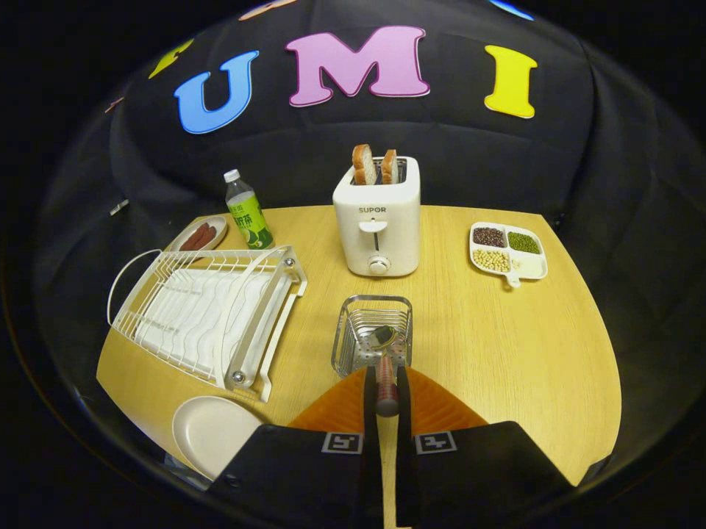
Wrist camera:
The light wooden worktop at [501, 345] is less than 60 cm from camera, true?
yes

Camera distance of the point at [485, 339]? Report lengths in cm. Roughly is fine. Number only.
28

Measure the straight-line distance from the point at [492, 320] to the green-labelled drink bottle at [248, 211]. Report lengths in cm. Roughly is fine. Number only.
47

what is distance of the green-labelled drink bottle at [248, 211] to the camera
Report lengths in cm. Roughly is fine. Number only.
42

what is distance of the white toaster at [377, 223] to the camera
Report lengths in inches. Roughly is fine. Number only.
12

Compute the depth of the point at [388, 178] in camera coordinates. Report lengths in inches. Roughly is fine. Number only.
13

